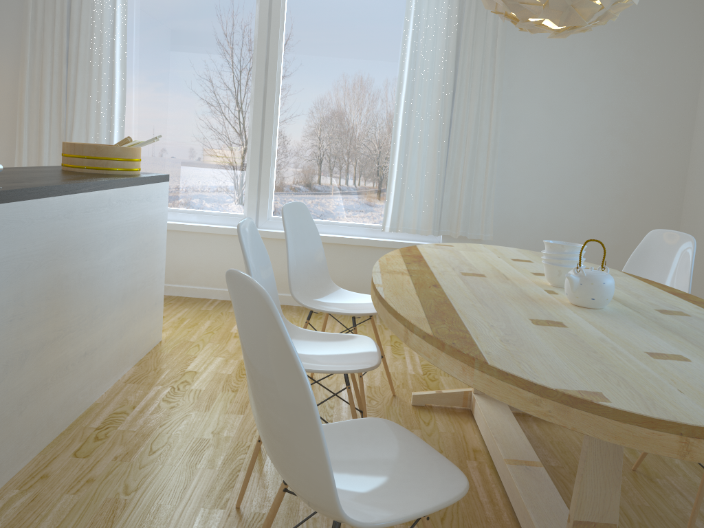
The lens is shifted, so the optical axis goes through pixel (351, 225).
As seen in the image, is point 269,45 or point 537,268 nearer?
point 537,268

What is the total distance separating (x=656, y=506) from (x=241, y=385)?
1796 mm

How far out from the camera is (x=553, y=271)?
2.16 metres

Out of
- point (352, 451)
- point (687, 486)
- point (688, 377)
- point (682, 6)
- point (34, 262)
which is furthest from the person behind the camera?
point (682, 6)

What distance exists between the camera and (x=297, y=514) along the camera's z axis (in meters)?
1.92

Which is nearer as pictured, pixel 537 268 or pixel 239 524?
pixel 239 524

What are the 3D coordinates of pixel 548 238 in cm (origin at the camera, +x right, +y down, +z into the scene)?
(143, 10, 442)

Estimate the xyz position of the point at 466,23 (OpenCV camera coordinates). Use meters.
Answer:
(0.79, -1.39, 4.18)

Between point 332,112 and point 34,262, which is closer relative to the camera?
point 34,262

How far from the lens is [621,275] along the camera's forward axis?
2561mm

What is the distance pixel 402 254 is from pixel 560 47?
245cm

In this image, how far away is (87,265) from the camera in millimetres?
2432

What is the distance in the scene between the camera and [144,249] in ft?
10.1

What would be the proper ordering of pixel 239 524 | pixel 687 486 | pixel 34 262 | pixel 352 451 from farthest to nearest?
pixel 687 486
pixel 34 262
pixel 239 524
pixel 352 451

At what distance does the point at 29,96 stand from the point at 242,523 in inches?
142

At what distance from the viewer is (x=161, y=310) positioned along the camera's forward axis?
3443mm

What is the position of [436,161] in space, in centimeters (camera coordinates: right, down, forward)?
(59, -45, 424)

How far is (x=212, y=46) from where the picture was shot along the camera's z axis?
439 cm

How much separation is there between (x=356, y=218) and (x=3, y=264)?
2888 mm

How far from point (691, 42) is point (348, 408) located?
11.5 ft

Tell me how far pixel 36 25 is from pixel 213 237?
191cm

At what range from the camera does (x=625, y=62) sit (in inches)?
168

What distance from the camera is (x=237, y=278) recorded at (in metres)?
1.16
